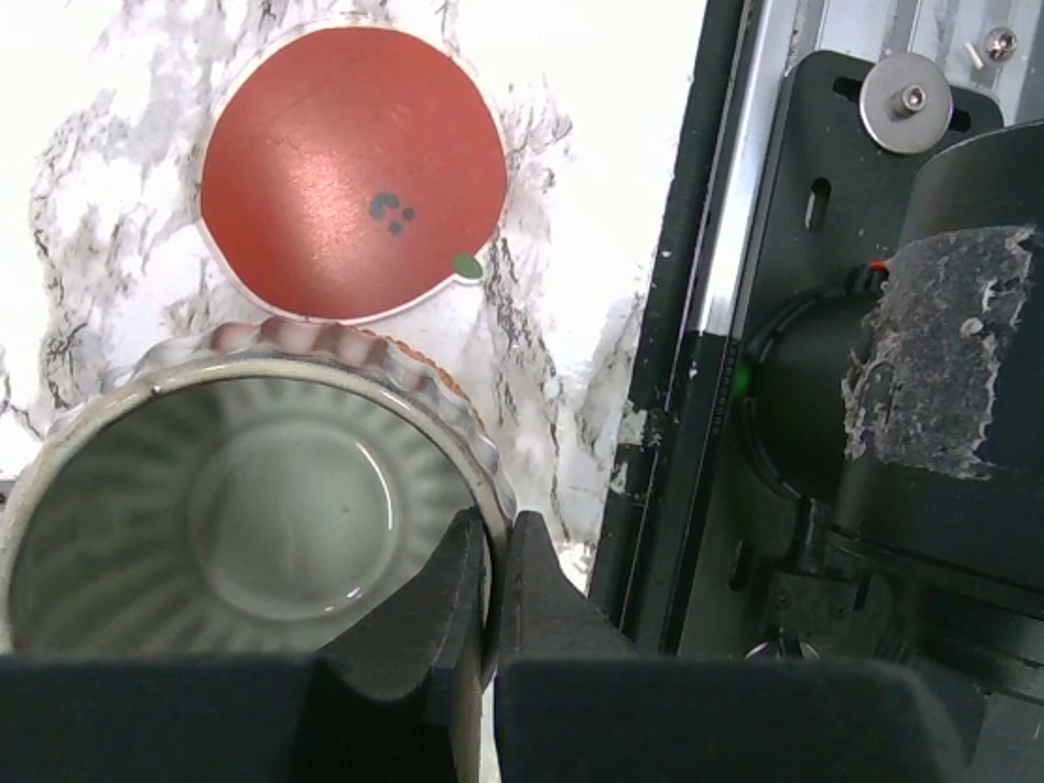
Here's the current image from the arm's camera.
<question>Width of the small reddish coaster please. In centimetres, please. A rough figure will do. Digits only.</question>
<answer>9</answer>
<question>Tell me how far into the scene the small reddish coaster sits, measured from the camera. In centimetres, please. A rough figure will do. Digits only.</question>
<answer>21</answer>
